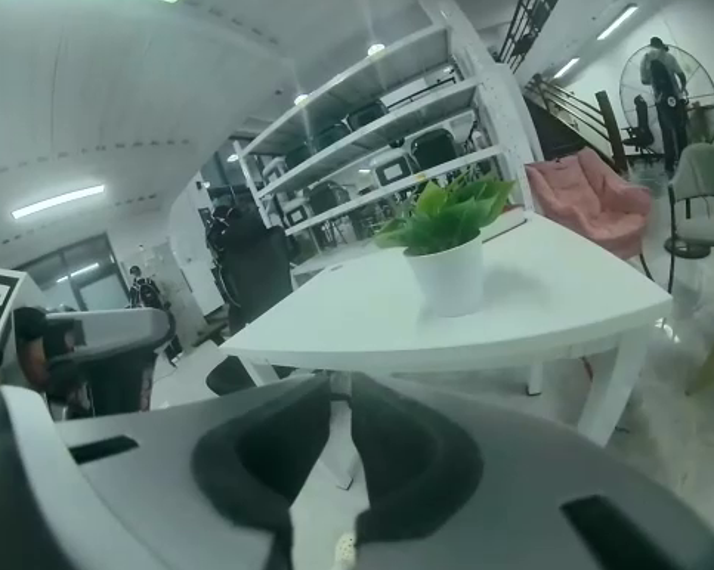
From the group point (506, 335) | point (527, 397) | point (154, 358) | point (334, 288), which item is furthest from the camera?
point (527, 397)

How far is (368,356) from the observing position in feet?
0.974

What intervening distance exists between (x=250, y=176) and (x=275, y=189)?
294 millimetres

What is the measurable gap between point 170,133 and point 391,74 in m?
2.677

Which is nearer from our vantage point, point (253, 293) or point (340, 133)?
point (253, 293)

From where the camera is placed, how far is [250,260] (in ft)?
3.807

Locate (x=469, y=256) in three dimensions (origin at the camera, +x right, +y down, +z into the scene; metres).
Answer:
(0.133, -0.032, 0.248)

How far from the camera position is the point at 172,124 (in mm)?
1738

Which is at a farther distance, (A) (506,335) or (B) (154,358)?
(A) (506,335)

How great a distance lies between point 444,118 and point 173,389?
383.5cm

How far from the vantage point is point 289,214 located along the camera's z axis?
1917mm

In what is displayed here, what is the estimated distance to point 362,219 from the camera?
14.470 feet

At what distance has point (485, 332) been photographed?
0.773 ft

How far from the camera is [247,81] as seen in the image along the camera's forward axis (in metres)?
1.720

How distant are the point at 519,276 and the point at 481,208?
6.15 inches

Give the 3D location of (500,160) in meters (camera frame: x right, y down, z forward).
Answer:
(1.105, -0.920, 1.392)

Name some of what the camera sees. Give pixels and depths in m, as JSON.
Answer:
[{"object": "table", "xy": [519, 322], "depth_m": 0.224}, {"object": "plant", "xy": [448, 239], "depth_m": 0.269}]

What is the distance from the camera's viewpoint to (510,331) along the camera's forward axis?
0.218 metres
